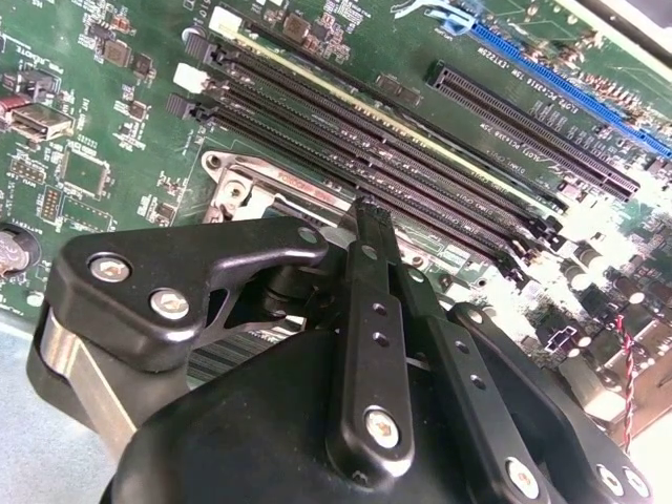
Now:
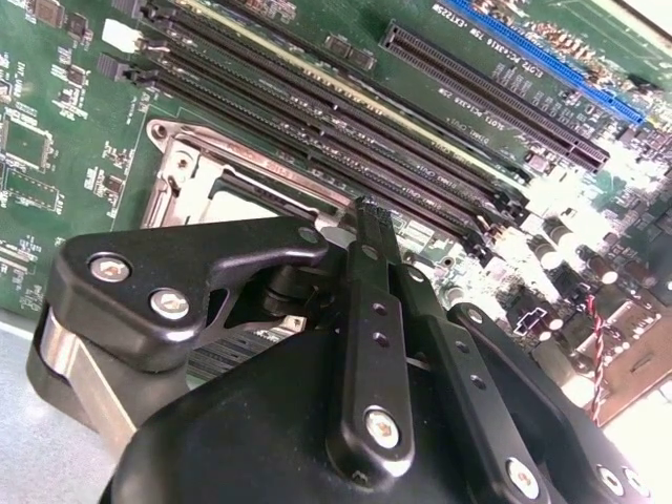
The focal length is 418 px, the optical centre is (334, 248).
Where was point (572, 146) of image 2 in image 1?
[605, 177]
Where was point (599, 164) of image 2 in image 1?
[630, 194]
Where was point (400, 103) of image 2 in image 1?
[445, 137]
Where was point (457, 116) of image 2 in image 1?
[496, 148]
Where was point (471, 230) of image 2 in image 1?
[506, 253]
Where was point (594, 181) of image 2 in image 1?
[623, 207]
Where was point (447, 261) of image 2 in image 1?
[481, 282]
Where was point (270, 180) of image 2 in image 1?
[317, 207]
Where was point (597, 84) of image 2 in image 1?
[635, 124]
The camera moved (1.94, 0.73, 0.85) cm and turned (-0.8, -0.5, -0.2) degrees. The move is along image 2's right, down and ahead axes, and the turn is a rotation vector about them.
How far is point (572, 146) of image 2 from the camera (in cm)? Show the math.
Same point in image 1: (605, 177)
Lens distortion: small
With the camera's turn undone = (605, 177) rotated by (0.8, 0.5, 0.2) degrees = (611, 172)
Parallax in x = 611 - 572 = 39 px
Pixels from centre = 611 - 334 = 277 px
Depth = (focal length * move right - pixels from centre * move ahead) / parallax = (418 * 1.94 - 277 * 0.85) / 39 = (810.92 - 235.45) / 39 = 575.47 / 39 = 14.8 cm
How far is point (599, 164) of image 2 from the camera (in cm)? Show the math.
Same point in image 1: (630, 194)
Lens distortion: small
With the camera's turn undone = (630, 194) rotated by (0.8, 0.5, 0.2) degrees = (636, 189)
Parallax in x = 636 - 599 = 37 px
Pixels from centre = 636 - 334 = 302 px
Depth = (focal length * move right - pixels from centre * move ahead) / parallax = (418 * 1.94 - 302 * 0.85) / 37 = (810.92 - 256.7) / 37 = 554.22 / 37 = 15.0 cm
